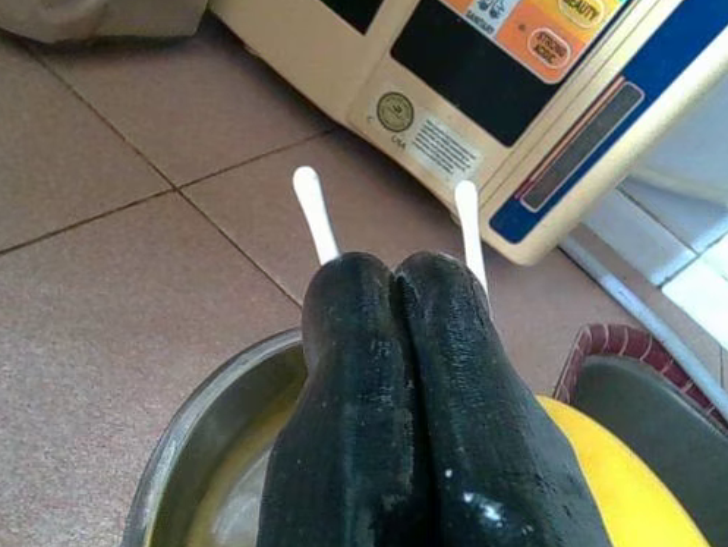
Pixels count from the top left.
[request] Can you see whether the steel dish @ [164, 477] or the spot at pixel [431, 489] is farther from the camera?
[reply] The steel dish @ [164, 477].
[request] Find the distance between the spot at pixel [280, 170] and the camera. Report lengths in centimetres.
[reply] 28.2 cm.
[request] Between the steel dish @ [164, 477] and the spot at pixel [387, 313], what's the distance? Report lengths in centimetres.
[reply] 8.1 cm.
[request] depth from camera for the spot at pixel [265, 100]
Report lengths in centimetres.
[reply] 31.3 cm.
